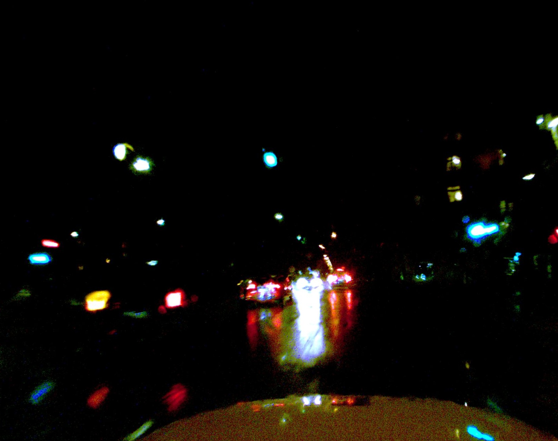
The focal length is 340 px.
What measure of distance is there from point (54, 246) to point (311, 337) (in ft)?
37.9

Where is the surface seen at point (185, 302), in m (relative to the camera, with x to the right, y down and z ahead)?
(-1.95, 1.75, 7.53)

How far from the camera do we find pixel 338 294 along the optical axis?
31.6 meters

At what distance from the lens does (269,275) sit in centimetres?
1660

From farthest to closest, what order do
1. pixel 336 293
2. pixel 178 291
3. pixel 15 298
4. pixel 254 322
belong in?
pixel 336 293 > pixel 254 322 > pixel 15 298 > pixel 178 291

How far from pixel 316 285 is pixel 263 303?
818 inches

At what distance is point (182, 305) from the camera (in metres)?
7.50

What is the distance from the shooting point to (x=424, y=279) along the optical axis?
3692cm

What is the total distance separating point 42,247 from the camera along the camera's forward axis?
14.0 m

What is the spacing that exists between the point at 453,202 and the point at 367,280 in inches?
728

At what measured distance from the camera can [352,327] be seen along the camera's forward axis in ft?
26.1

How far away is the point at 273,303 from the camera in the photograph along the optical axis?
1629 cm

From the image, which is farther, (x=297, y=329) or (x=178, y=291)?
(x=297, y=329)

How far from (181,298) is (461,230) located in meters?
36.1

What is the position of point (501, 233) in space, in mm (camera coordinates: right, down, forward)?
(24156, 1133, 33183)

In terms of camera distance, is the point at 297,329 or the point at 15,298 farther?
the point at 15,298

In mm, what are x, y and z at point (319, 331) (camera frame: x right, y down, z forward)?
(957, 2576, 7650)

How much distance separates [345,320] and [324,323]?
99cm

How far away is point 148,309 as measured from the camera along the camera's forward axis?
7266 mm

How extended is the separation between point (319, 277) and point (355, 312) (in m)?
25.9

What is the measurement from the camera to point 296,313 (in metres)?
10.4

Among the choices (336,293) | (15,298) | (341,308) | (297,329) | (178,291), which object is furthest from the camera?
(336,293)

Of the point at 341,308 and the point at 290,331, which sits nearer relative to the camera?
the point at 290,331
